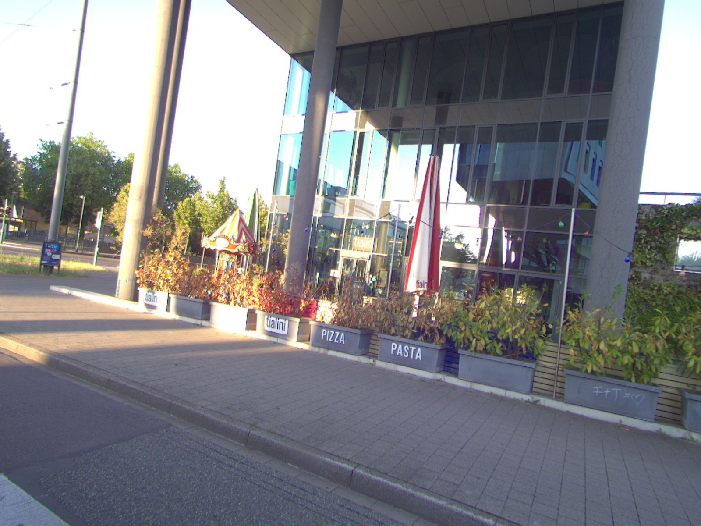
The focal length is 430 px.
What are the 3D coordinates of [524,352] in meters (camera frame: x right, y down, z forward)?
(2.52, 1.26, 6.34)

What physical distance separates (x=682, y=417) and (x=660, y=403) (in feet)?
1.25

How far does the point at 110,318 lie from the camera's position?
8337 millimetres

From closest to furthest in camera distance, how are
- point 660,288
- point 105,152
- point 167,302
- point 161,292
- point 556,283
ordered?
1. point 167,302
2. point 161,292
3. point 556,283
4. point 660,288
5. point 105,152

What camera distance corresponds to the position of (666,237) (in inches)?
651

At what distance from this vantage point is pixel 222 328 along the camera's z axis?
8583 mm

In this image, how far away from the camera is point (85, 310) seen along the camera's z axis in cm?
893

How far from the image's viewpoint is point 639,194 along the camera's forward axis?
745 centimetres

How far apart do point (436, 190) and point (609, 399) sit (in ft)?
21.0

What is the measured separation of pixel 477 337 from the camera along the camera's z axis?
6.22m

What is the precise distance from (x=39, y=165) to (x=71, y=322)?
224 ft

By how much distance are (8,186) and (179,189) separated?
87.2ft

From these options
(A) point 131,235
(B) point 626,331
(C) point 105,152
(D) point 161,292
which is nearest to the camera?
(B) point 626,331

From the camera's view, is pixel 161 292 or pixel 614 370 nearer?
pixel 614 370

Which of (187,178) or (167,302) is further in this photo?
(187,178)

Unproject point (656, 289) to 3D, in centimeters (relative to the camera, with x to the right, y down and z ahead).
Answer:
(1160, 100, 1674)

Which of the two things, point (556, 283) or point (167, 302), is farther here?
point (556, 283)

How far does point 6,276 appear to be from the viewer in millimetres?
14198

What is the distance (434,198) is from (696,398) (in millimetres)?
6736

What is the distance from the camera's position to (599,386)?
546 cm

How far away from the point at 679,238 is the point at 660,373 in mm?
13981

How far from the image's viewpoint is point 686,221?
1655 cm

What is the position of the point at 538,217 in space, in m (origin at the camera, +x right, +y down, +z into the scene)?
(6.04, -1.41, 14.14)
